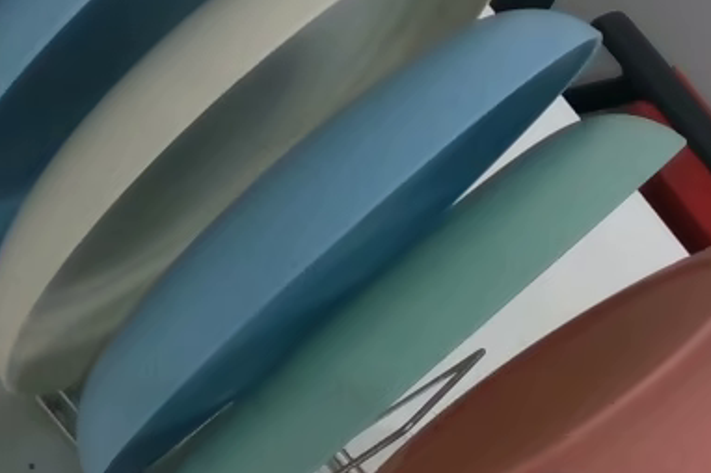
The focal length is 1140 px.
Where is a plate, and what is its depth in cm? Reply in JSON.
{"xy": [378, 175], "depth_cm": 26.6}
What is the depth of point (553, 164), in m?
0.296
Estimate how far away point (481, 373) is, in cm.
58.3
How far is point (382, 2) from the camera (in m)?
0.400
